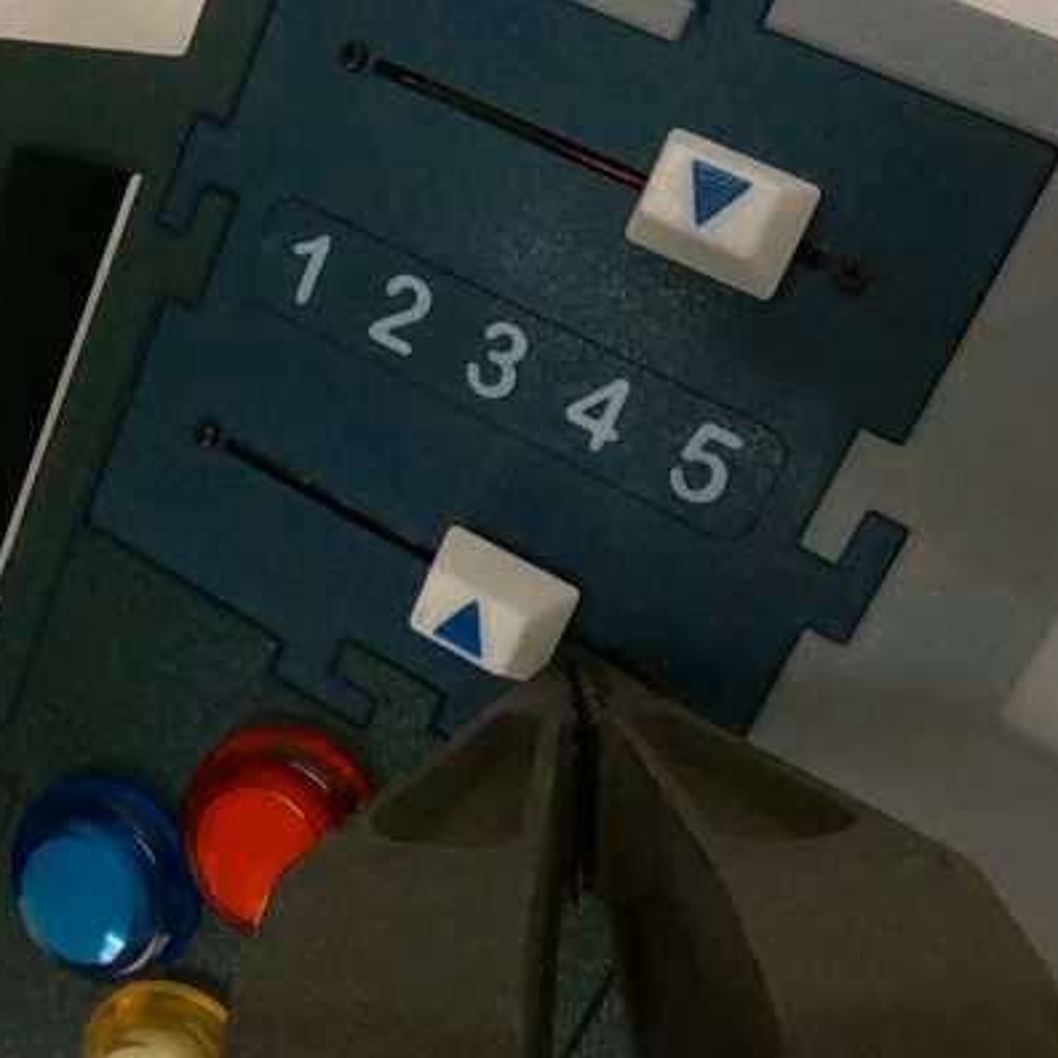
<question>A horizontal scan of the image sees the bottom slider @ column 492, row 607 before the twin white slider @ column 720, row 215. At which edge, right or left, does the scan finish?</question>
<answer>right</answer>
<question>Swiping on a touchscreen showing this image from the bottom slider @ column 492, row 607 straight over to the twin white slider @ column 720, row 215, would the swipe go right or left?</question>
<answer>right</answer>
